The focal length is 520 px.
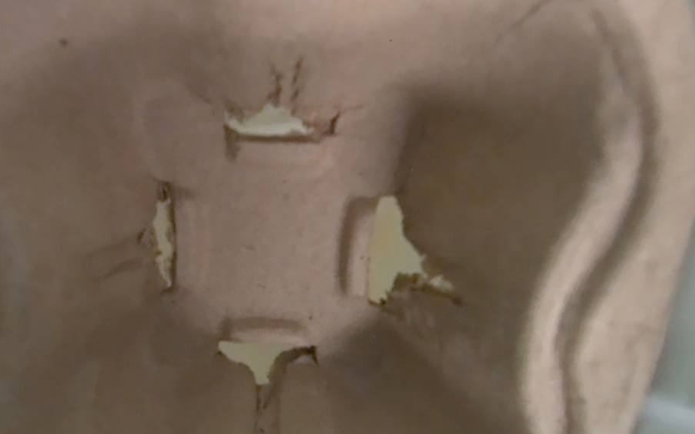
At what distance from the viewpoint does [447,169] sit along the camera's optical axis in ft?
0.31

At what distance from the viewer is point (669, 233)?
76mm

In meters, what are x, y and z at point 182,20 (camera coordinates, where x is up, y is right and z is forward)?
(0.024, -0.022, 0.069)

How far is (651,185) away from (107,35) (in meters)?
0.07

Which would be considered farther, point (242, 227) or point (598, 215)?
point (242, 227)

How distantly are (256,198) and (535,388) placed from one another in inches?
2.15

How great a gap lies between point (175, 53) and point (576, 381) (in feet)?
0.23

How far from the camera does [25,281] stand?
67 mm

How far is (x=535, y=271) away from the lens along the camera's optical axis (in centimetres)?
7.9

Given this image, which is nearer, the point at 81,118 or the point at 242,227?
the point at 81,118

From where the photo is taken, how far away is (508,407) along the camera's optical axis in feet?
0.27

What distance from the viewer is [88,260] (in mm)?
78

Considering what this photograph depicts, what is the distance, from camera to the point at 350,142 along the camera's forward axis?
98 mm

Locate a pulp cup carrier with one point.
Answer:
[279,239]

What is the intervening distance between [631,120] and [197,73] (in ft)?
0.19

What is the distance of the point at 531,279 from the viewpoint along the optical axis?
0.260 ft

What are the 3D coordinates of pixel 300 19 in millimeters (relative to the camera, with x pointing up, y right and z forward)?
(23, -7, 70)

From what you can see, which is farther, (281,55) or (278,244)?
(278,244)
